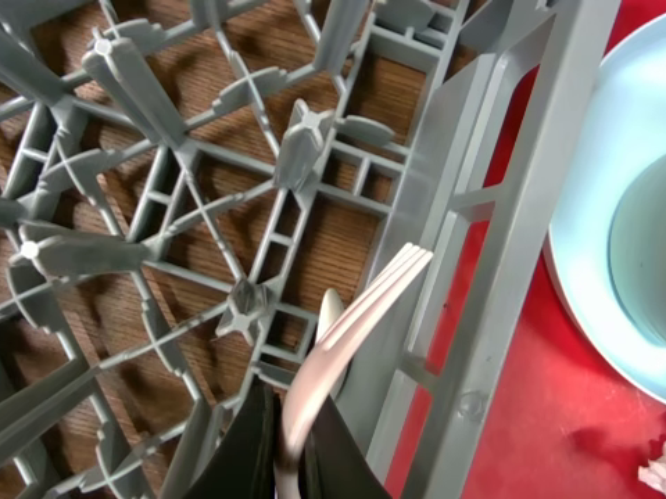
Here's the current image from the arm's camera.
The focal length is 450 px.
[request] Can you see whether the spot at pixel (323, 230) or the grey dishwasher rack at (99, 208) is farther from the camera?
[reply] The spot at pixel (323, 230).
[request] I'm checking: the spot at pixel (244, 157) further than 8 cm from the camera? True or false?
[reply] True.
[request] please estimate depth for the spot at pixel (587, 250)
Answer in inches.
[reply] The spot at pixel (587, 250) sits about 8.2 in away.
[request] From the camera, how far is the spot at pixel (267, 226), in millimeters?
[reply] Somewhere near 183 mm.
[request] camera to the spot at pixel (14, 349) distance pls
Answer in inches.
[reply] Roughly 7.1 in.
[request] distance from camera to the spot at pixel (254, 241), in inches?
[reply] Roughly 7.6 in from the viewpoint.
